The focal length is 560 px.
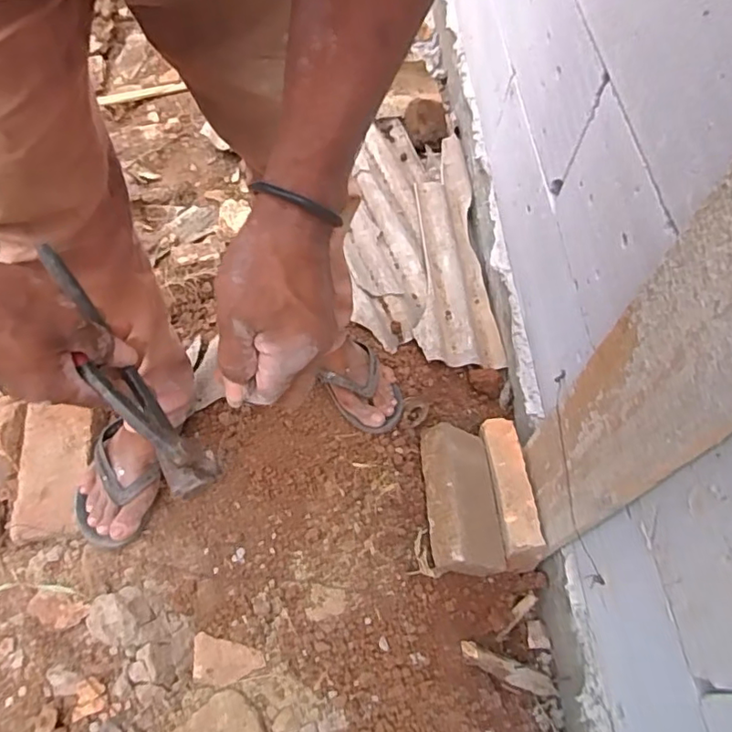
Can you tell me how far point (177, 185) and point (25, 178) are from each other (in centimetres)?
73.1

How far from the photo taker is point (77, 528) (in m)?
0.73

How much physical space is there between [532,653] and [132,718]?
53.4cm

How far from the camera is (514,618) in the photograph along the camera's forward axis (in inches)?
30.90

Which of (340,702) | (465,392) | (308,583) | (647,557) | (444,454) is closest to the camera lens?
(647,557)

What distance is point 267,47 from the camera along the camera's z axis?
0.50 m

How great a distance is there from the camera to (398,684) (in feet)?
2.17

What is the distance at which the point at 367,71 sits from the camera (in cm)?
29.4

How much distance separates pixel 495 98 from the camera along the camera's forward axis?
3.550ft

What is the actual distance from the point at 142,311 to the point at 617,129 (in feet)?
1.84

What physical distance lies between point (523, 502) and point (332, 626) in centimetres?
31.5

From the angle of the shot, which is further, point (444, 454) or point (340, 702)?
point (444, 454)

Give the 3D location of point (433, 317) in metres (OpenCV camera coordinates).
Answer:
(0.122, -0.089, 1.025)

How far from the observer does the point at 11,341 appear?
1.020ft

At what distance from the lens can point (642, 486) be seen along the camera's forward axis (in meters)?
0.55

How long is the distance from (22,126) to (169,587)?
1.762 ft

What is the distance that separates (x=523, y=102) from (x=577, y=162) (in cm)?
25.5

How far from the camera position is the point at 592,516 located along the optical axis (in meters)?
0.65

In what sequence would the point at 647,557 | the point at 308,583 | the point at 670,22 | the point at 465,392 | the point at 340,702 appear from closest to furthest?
the point at 670,22, the point at 647,557, the point at 340,702, the point at 308,583, the point at 465,392

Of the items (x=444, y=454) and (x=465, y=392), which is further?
(x=465, y=392)

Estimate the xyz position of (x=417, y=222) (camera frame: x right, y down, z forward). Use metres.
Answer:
(0.106, -0.295, 1.158)

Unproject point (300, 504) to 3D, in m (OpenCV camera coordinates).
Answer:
(-0.091, 0.193, 0.786)

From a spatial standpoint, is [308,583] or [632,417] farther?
[308,583]
